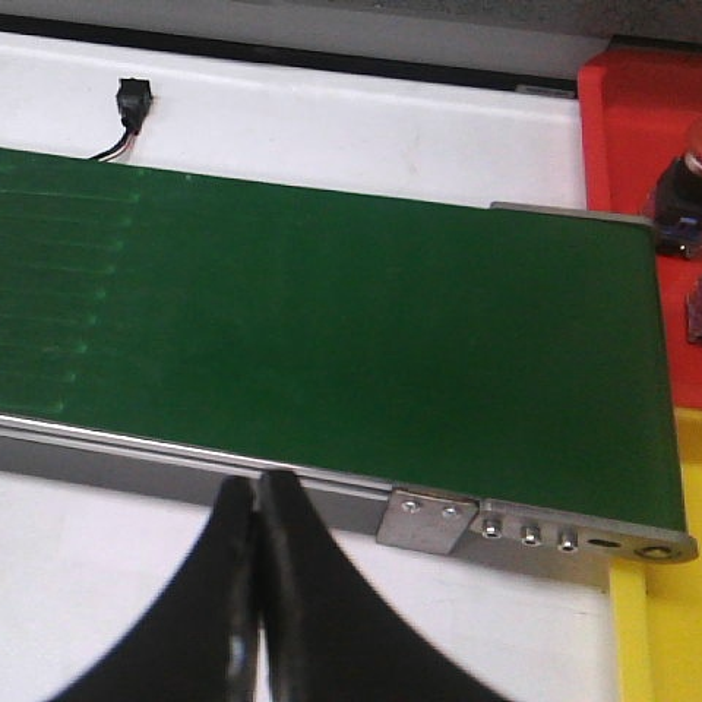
> how much left or right till im lined up with the yellow tray at <674, 629>
A. right by 18.0 centimeters B. left by 18.0 centimeters
A
> How far away along the pointing direction is the yellow tray at <674, 629> from the gripper fingertips?
A. 6.8 centimeters B. 14.7 centimeters
B
> Tell me the up/down offset of the yellow tray at <674, 629> relative to the end effector's line of sight in the wrist image.
A. up by 15.9 centimeters B. down by 15.9 centimeters
B
